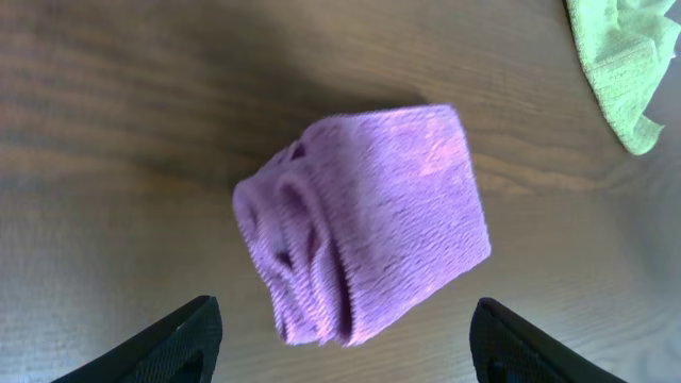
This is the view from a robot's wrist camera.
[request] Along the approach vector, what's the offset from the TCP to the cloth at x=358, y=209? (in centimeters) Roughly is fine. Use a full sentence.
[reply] Counting only the direction the gripper points, the cloth at x=358, y=209 is ahead of the jaw tips by 6 cm.
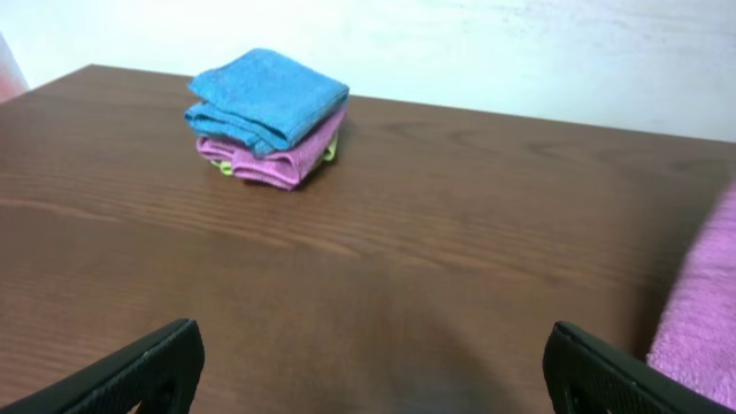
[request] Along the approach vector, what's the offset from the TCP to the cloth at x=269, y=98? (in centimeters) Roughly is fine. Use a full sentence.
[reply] Counting only the direction the gripper points, the cloth at x=269, y=98 is ahead of the jaw tips by 32 cm.
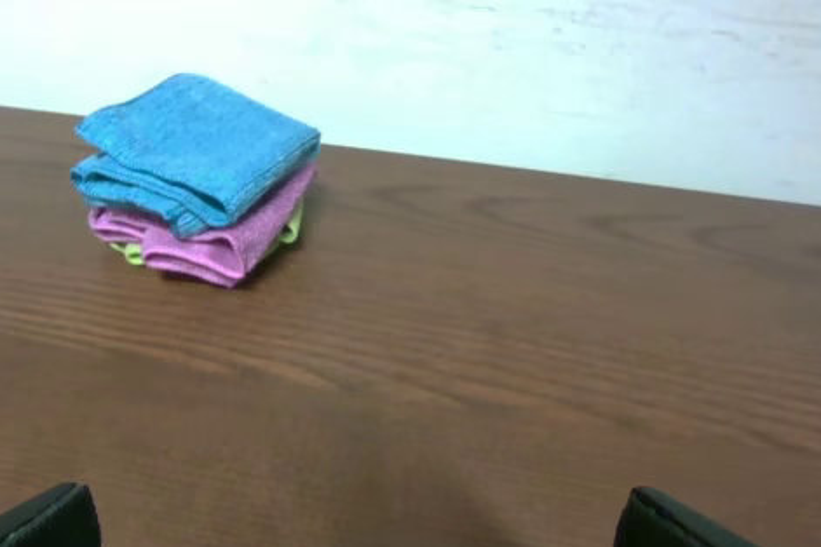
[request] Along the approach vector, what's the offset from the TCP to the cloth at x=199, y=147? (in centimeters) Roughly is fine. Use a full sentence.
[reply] Counting only the direction the gripper points, the cloth at x=199, y=147 is ahead of the jaw tips by 32 cm.
